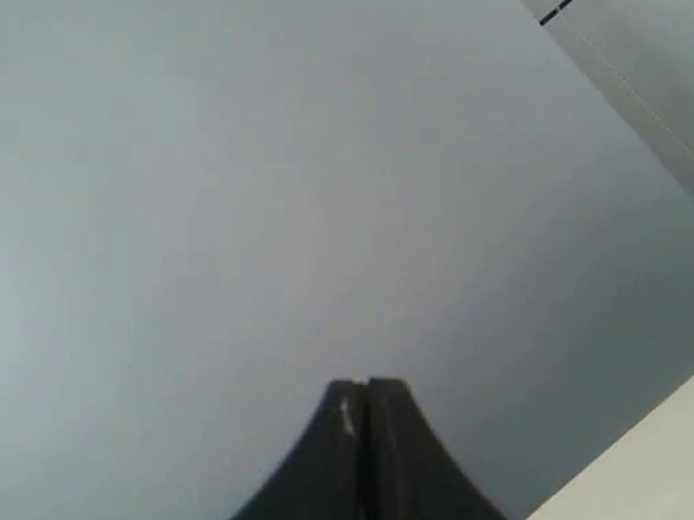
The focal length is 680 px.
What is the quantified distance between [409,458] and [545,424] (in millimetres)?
862

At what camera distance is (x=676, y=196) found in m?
0.92

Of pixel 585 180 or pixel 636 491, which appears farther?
pixel 585 180

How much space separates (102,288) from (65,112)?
0.746ft

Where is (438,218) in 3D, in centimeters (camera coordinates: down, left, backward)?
(-5.5, -12.1, -89.7)

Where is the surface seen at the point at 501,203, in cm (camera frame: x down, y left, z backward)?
(-7.6, -20.7, -90.4)

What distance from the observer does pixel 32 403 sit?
2.846 ft

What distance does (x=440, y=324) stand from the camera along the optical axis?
0.89 m

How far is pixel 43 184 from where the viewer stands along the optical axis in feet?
2.85

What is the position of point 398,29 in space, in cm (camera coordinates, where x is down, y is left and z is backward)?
(-30.9, -6.8, -90.5)

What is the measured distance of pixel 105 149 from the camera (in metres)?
0.88

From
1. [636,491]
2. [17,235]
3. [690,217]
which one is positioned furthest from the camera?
[690,217]

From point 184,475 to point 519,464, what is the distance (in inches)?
16.93

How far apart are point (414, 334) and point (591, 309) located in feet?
0.79

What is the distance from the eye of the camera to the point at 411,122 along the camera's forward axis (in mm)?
900

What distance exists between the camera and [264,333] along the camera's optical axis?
88.2cm

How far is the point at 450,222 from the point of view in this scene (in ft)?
2.95

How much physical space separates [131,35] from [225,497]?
602 millimetres

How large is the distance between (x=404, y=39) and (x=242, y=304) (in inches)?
16.22

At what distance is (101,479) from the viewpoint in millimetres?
880

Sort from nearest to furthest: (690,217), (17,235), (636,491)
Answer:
(636,491), (17,235), (690,217)
